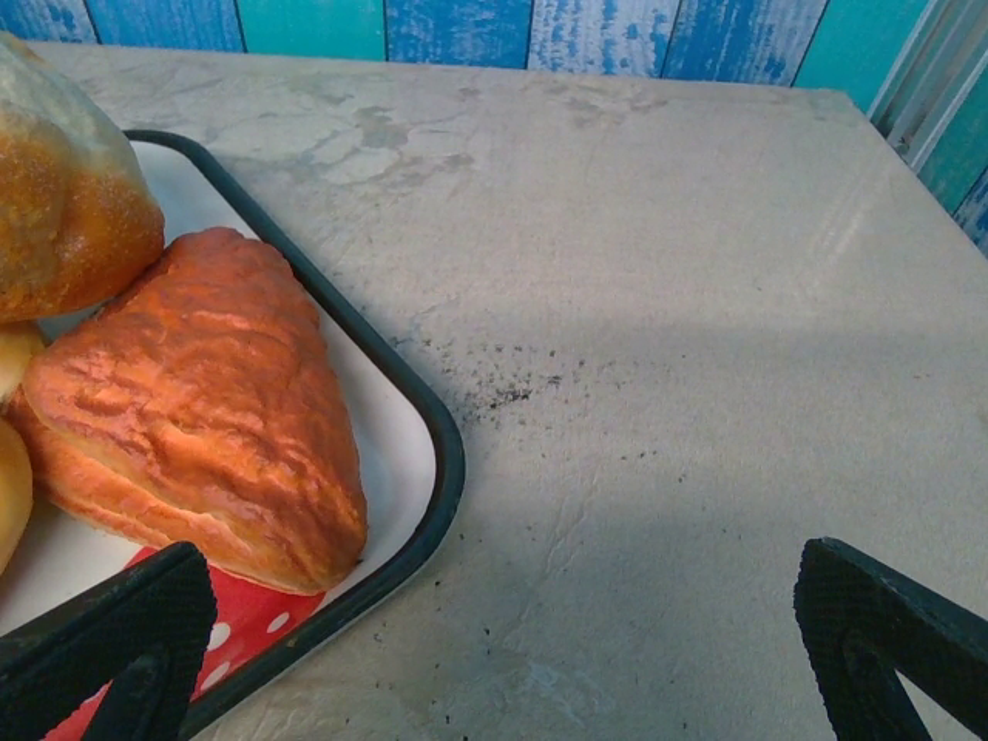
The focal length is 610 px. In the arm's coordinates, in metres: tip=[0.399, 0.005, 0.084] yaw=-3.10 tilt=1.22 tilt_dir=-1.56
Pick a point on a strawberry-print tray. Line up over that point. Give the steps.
Strawberry-print tray: at (412, 466)
Spot straight below the gripper: (479, 699)
Offset right in the image ≈ -0.023 m
Offset up in the image ≈ 0.060 m
Image right, in the arm's axes = (cos(yaw), sin(yaw)) = (cos(-3.10), sin(-3.10)) = (-0.999, -0.042)
Image up, in the arm's axes = (-sin(yaw), cos(yaw)) = (0.042, -0.999)
Move = offset right × image right + offset up × image up = -0.023 × (-0.999, -0.042) + 0.060 × (0.042, -0.999) = (0.025, -0.059) m
New position = tip + move = (0.399, 0.005) + (0.025, -0.059) = (0.424, -0.054) m
Distance to move = √(0.025² + (-0.059)²) = 0.064 m
Lined up to begin with (within 0.02 m)? 0.064 ≥ 0.02, so no
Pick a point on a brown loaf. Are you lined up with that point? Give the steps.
Brown loaf: at (182, 417)
Spot straight below the gripper: (479, 699)
Offset right in the image ≈ -0.079 m
Offset up in the image ≈ 0.051 m
Image right, in the arm's axes = (cos(yaw), sin(yaw)) = (cos(-3.10), sin(-3.10)) = (-0.999, -0.042)
Image up, in the arm's axes = (-sin(yaw), cos(yaw)) = (0.042, -0.999)
Move = offset right × image right + offset up × image up = -0.079 × (-0.999, -0.042) + 0.051 × (0.042, -0.999) = (0.081, -0.048) m
New position = tip + move = (0.399, 0.005) + (0.081, -0.048) = (0.480, -0.043) m
Distance to move = √(0.081² + (-0.048)²) = 0.094 m
Lined up (within 0.02 m)? 0.094 ≥ 0.02, so no
